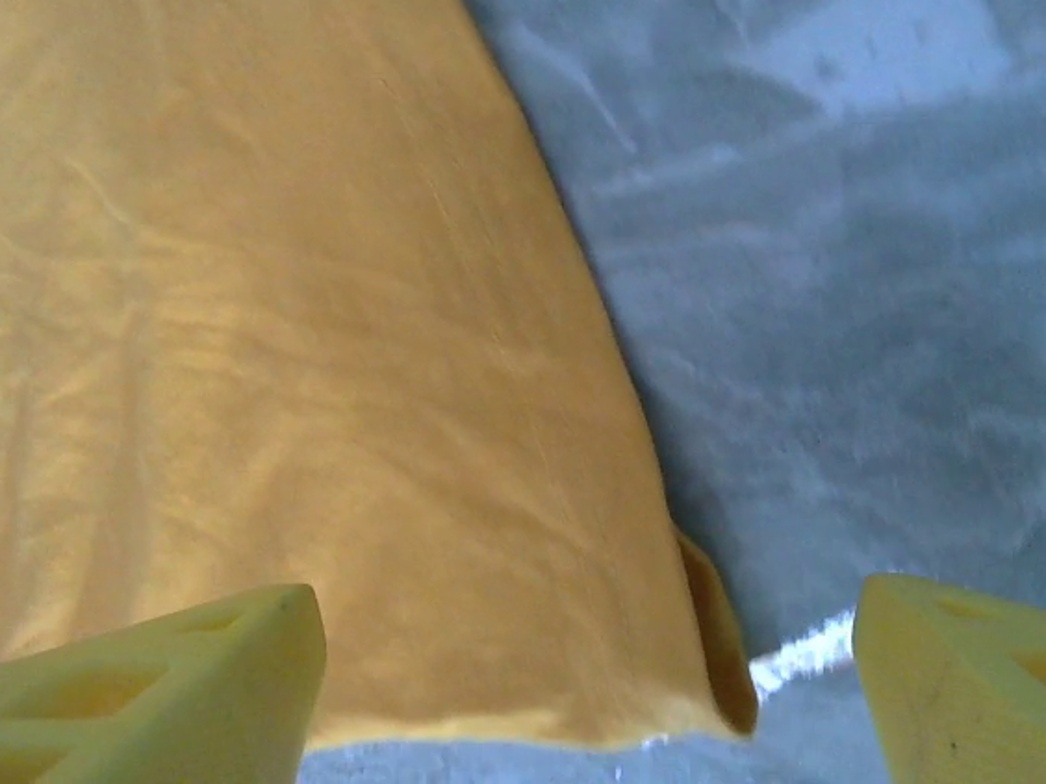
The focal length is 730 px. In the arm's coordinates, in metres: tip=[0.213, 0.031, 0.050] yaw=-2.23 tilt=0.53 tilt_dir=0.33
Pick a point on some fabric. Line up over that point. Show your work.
Fabric: pixel (301, 343)
Where the gripper would land: (676, 517)
Gap right in the image ~ -0.082 m
Gap up in the image ~ 0.026 m
Image right, in the arm's axes = (cos(yaw), sin(yaw)) = (cos(-2.23), sin(-2.23)) = (-0.612, -0.790)
Image up, in the arm's axes = (-sin(yaw), cos(yaw)) = (0.790, -0.612)
Move = gap right * image right + gap up * image up = -0.082 * (-0.612, -0.790) + 0.026 * (0.790, -0.612) = (0.071, 0.049) m
Goal = tip + move = (0.213, 0.031) + (0.071, 0.049) = (0.284, 0.080) m
Length of the move = sqrt(0.071**2 + 0.049**2) = 0.086 m
Lined up to begin with (within 0.02 m)? 0.086 >= 0.02, so no
